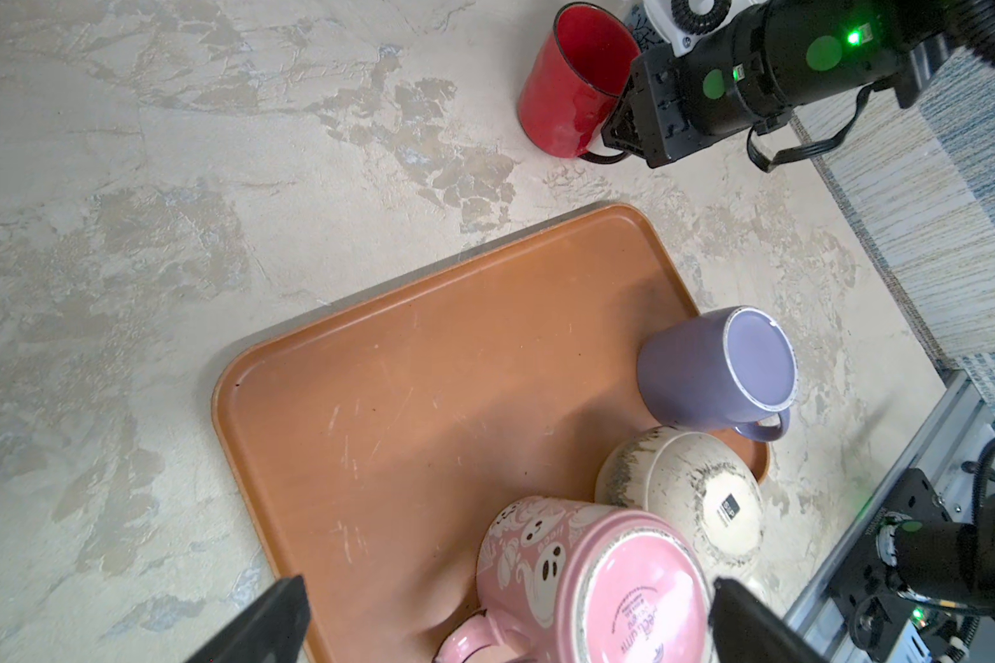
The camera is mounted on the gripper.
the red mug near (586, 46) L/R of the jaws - right
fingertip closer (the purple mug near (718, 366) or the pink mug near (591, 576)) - the pink mug
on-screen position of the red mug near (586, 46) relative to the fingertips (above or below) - above
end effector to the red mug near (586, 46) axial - 38.7 centimetres
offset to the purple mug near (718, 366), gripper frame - right 15.0 centimetres, down 7.4 centimetres, forward 19.0 centimetres
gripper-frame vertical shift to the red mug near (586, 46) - up 12.0 centimetres
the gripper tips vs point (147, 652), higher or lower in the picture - higher
